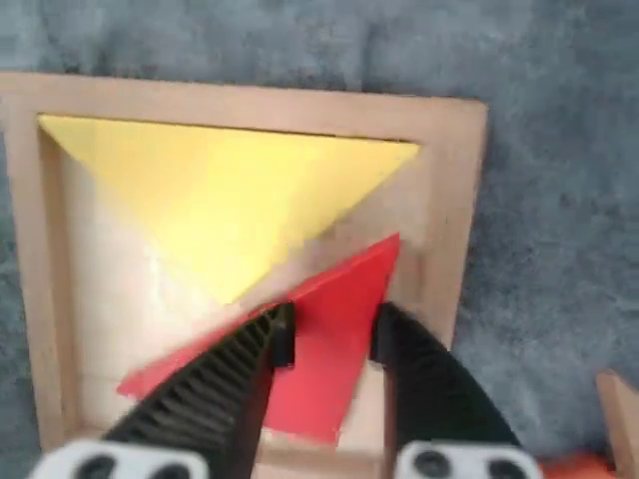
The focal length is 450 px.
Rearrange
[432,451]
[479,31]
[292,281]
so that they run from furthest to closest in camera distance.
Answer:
1. [292,281]
2. [479,31]
3. [432,451]

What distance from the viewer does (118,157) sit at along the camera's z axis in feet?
0.399

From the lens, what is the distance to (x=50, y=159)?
124 mm

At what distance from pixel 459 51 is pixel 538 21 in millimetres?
18

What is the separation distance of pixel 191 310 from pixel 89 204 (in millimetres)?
42

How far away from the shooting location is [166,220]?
0.412 ft

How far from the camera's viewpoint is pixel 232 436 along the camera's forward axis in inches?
3.12

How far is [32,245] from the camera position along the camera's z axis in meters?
0.129

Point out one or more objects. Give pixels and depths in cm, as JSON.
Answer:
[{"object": "yellow triangle", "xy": [225, 191], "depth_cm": 12.1}, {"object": "red triangle", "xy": [329, 370], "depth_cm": 12.8}]

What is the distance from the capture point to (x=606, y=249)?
4.67 inches

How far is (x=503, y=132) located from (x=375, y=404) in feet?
0.282

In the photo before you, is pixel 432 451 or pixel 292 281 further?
pixel 292 281

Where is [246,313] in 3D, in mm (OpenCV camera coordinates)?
(-20, 23, 133)

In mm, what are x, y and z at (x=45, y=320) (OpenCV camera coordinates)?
(-80, 26, 135)

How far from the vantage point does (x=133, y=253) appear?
13.2 cm

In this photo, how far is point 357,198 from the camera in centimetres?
11.8

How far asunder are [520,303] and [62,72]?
13.7cm

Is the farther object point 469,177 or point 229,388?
point 469,177
